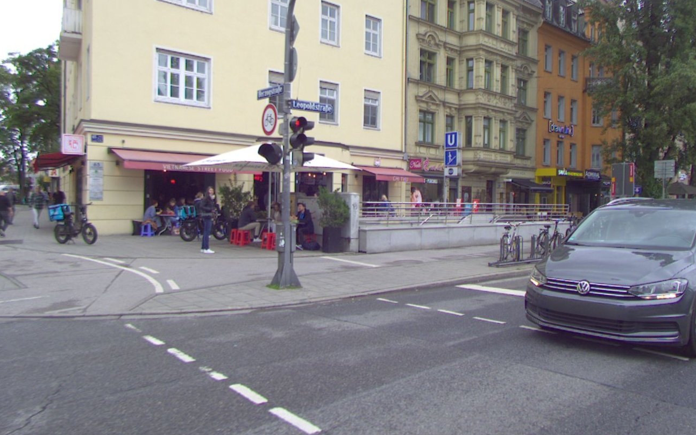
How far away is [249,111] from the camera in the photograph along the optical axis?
73.8 feet

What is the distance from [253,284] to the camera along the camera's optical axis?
9.54m

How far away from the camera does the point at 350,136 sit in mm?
26227

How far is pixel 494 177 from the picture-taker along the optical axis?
3425 centimetres

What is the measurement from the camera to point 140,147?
19.5m

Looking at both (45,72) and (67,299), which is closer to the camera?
(67,299)

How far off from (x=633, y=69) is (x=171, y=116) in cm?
2567

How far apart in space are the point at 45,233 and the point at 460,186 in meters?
22.0

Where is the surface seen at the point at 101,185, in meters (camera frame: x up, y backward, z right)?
(1.08, -18.64, -8.64)

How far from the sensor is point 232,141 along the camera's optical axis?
21832mm

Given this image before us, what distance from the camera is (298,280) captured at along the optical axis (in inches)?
378

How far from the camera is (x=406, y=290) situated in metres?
9.68

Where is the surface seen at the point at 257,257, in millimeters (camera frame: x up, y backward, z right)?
(-950, -13058, -2197)

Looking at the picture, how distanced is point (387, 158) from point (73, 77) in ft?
52.8

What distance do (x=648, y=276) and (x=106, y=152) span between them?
701 inches

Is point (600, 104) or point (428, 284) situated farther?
point (600, 104)

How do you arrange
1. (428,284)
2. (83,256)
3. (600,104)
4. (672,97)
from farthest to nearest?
(600,104)
(672,97)
(83,256)
(428,284)

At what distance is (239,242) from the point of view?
16503 mm

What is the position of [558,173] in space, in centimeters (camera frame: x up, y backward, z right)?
(299, -3736, 1472)

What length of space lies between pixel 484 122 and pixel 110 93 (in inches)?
829

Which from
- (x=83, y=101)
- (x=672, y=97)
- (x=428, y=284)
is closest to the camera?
(x=428, y=284)

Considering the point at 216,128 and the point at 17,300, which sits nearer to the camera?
the point at 17,300

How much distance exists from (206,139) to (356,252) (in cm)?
945
